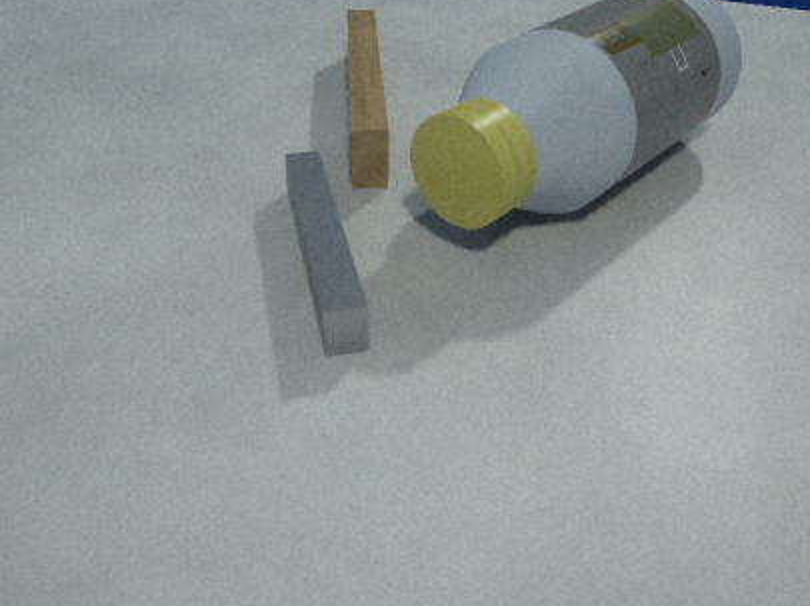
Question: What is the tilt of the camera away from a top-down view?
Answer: 52°

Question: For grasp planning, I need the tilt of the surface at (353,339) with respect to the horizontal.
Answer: 90°

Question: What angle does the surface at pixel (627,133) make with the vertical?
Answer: 12°

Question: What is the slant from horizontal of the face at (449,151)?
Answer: 90°

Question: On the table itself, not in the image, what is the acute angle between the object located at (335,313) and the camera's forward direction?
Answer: 14°

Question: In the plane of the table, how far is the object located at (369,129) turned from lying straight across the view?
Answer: 86°

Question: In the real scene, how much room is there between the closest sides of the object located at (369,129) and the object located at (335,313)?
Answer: 9 millimeters

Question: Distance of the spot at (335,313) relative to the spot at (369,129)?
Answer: 76 millimeters

